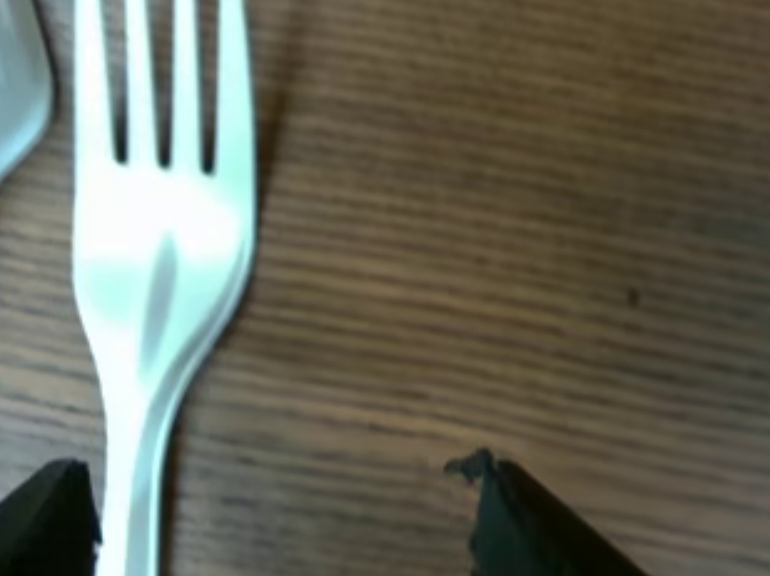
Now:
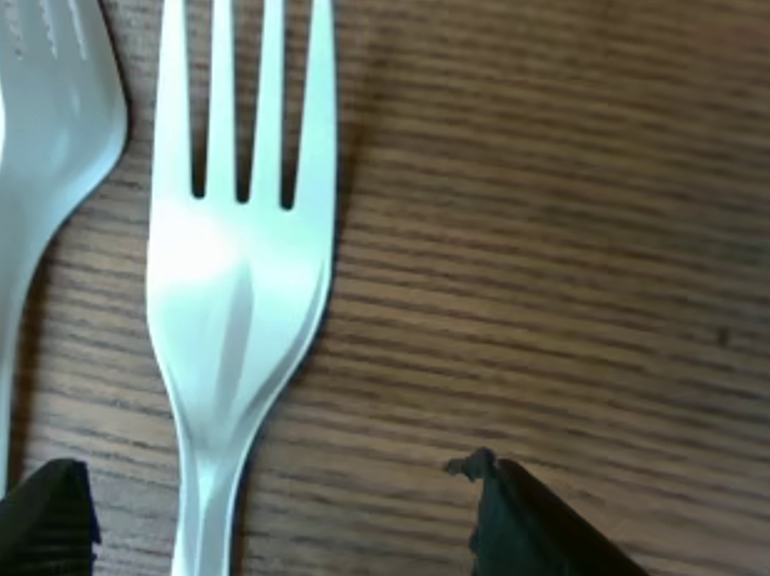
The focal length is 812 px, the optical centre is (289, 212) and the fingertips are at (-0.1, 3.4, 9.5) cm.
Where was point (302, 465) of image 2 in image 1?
[229, 426]
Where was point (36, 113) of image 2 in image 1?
out of view
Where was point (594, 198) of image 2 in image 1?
[507, 163]
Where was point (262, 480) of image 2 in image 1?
[190, 441]
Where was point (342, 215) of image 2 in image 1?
[263, 181]
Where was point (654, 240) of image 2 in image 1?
[566, 204]
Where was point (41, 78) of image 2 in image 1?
out of view
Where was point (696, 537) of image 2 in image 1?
[612, 492]
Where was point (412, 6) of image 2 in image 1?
out of view
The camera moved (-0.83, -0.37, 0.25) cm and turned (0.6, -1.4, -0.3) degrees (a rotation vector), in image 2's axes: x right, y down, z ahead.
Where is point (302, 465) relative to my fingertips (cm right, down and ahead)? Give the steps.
Same point in image 1: (229, 426)
Lens distortion: small
Corrected for the turn = (229, 426) rotated by (-0.6, 1.4, 0.3) degrees = (248, 435)
Shift in x = 248 − 302 = -54 px
Pixels from centre = 248 − 289 = -41 px
Depth = (focal length × move right − pixels from centre × move ahead) / shift = (812 × (-0.83) − (-41) × 0.25) / (-54) = (-673.96 − (-10.25)) / (-54) = -663.71 / (-54) = 12.3 cm
Right of the camera = (x − centre x) × depth / focal length = (302 − 289) × 12.3 / 812 = 0.2 cm
Down from the camera = (y − centre y) × depth / focal length = (465 − 212) × 12.3 / 812 = 3.8 cm
From the fingertips = (right, down, depth) − fingertips = (0.2, 3.8, 12.3) − (-0.1, 3.4, 9.5) = (0.3, 0.4, 2.8) cm
If I closed now, would that point be between the fingertips? no
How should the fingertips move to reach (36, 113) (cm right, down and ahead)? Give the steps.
Same point in image 1: out of view, so can't triangulate
Estimated depth ≈ 11.4 cm
Right of the camera = (x − centre x) × depth / focal length = (36 − 289) × 11.4 / 812 = -3.6 cm
Down from the camera = (y − centre y) × depth / focal length = (113 − 212) × 11.4 / 812 = -1.4 cm
From the fingertips = (right, down, depth) − fingertips = (-3.6, -1.4, 11.4) − (-0.1, 3.4, 9.5) = (-3.5, -4.8, 1.9) cm
If I closed now, would that point be between the fingertips? no
